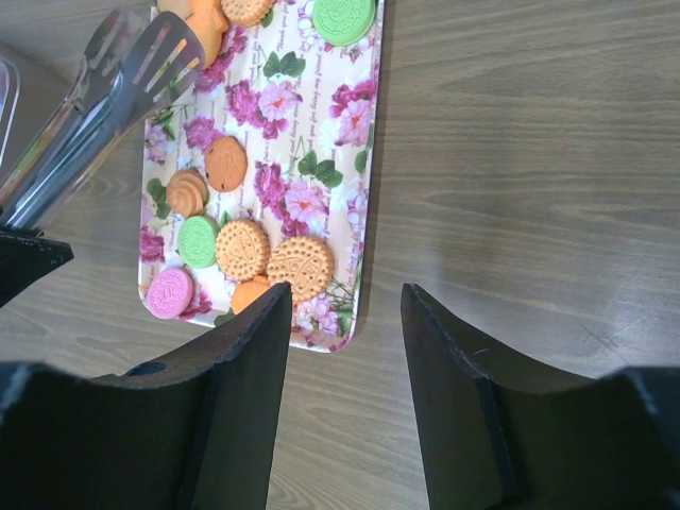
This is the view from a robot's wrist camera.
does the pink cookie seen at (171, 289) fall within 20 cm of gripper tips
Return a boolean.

False

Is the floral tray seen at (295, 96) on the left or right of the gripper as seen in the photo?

Easy: left.

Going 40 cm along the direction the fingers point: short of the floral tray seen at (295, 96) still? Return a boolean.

False

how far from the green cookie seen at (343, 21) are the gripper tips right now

It measures 22.1 cm.

